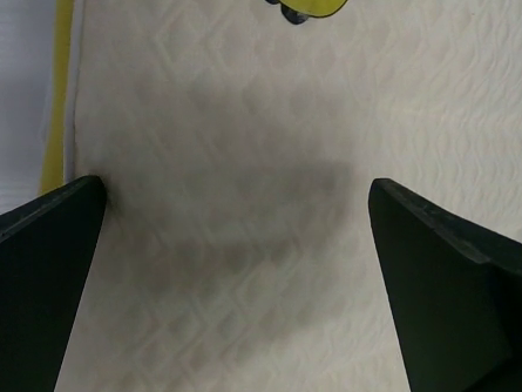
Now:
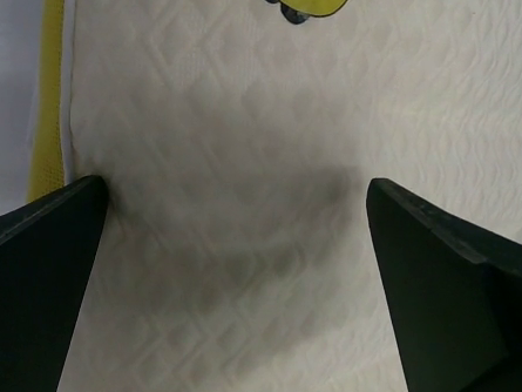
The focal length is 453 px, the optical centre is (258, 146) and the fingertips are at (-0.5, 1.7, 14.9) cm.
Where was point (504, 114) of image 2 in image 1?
[506, 114]
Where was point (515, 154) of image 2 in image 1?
[516, 153]
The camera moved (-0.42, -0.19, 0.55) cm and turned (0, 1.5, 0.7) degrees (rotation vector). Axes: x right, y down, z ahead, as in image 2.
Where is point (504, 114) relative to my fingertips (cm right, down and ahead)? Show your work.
Match in image 1: (506, 114)
Lens distortion: small
Without the rotation = (506, 114) rotated by (0, -1.5, -0.7) degrees = (490, 112)
Parallax in x = 490 − 504 = -14 px
Pixels from centre = 490 − 258 = 232 px
Depth = (focal length × move right − pixels from centre × move ahead) ÷ parallax = (453 × (-0.42) − 232 × 0.55) ÷ (-14) = (-190.26 − 127.6) ÷ (-14) = -317.86 ÷ (-14) = 22.7 cm
Right of the camera = (x − centre x) × depth ÷ focal length = (504 − 258) × 22.7 ÷ 453 = 12.3 cm
Down from the camera = (y − centre y) × depth ÷ focal length = (114 − 146) × 22.7 ÷ 453 = -1.6 cm
From the fingertips = (right, down, depth) − fingertips = (12.3, -1.6, 22.7) − (-0.5, 1.7, 14.9) = (12.8, -3.3, 7.8) cm
Between the fingers? no
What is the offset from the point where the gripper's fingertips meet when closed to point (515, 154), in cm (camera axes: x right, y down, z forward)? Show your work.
Match in image 1: (516, 153)
Lens distortion: small
Without the rotation = (516, 153) rotated by (0, -1.5, -0.7) degrees = (501, 150)
Parallax in x = 501 − 515 = -14 px
Pixels from centre = 501 − 258 = 243 px
Depth = (focal length × move right − pixels from centre × move ahead) ÷ parallax = (453 × (-0.42) − 243 × 0.55) ÷ (-14) = (-190.26 − 133.65) ÷ (-14) = -323.91 ÷ (-14) = 23.1 cm
Right of the camera = (x − centre x) × depth ÷ focal length = (515 − 258) × 23.1 ÷ 453 = 13.1 cm
Down from the camera = (y − centre y) × depth ÷ focal length = (154 − 146) × 23.1 ÷ 453 = 0.4 cm
From the fingertips = (right, down, depth) − fingertips = (13.1, 0.4, 23.1) − (-0.5, 1.7, 14.9) = (13.6, -1.3, 8.2) cm
Between the fingers? no
